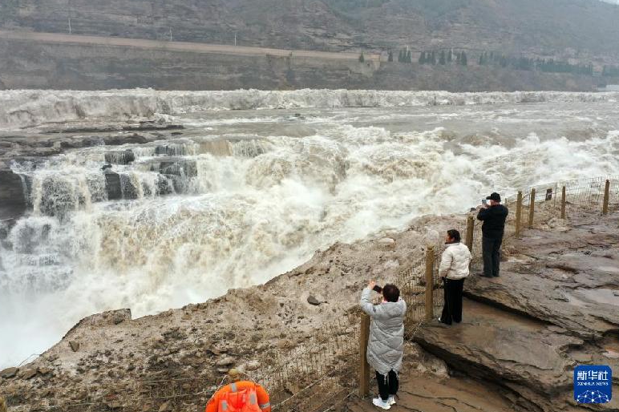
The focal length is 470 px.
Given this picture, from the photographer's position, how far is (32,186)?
13972 mm

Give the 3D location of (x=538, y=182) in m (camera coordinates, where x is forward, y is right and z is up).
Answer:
(16.43, 8.07, 0.83)

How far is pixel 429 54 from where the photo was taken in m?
79.0

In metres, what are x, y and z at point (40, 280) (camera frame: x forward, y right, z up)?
(11.73, -6.78, -1.89)

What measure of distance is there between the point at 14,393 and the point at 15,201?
9.94 meters

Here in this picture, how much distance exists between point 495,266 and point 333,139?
47.3 ft

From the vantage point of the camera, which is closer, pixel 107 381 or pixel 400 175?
pixel 107 381

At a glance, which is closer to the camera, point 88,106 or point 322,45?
point 88,106

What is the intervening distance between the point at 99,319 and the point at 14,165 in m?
9.73

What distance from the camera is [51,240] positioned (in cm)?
1292

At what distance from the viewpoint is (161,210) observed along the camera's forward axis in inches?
520

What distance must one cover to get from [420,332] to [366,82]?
6398 cm

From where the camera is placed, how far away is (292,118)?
30854 mm

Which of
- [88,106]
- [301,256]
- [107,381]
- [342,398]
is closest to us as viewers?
[342,398]

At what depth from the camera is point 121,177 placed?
14.6 meters

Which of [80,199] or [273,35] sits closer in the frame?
[80,199]

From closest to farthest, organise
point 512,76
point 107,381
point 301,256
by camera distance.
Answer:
point 107,381, point 301,256, point 512,76

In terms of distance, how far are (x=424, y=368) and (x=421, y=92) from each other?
167ft

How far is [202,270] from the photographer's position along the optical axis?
1161 centimetres

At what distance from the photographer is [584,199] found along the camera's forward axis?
12868mm

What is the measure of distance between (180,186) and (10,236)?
16.2 ft

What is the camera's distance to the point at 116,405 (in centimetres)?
540

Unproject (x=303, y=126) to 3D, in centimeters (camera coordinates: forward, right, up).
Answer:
(2514, -32, 430)
